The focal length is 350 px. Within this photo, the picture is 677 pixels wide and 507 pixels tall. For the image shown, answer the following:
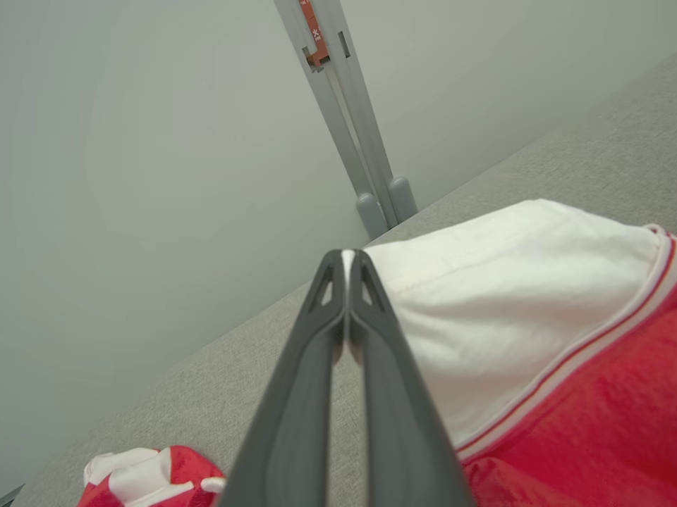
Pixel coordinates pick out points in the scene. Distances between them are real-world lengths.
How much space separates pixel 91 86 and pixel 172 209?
18.7cm

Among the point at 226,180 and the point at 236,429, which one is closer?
the point at 236,429

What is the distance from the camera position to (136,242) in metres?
0.526

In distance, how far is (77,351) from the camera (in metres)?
0.589

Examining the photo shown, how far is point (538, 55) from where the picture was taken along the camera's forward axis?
596 mm

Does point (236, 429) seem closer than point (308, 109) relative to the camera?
Yes

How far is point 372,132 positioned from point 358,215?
0.514 ft

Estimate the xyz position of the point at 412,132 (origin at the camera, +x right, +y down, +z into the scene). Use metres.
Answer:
(0.128, -0.210, 0.588)

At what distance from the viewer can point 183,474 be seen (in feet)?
0.729

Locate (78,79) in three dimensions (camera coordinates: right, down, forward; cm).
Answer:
(-31.4, -21.1, 39.5)

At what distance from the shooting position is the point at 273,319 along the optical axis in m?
0.341

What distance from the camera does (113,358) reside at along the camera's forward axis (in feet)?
2.047

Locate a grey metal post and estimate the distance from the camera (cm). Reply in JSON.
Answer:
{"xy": [350, 120], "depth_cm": 54.7}

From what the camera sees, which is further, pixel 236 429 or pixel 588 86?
pixel 588 86

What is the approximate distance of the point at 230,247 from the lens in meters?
0.588

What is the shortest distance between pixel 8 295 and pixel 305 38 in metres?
0.578

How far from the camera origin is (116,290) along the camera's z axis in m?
0.556

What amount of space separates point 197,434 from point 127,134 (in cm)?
38.9
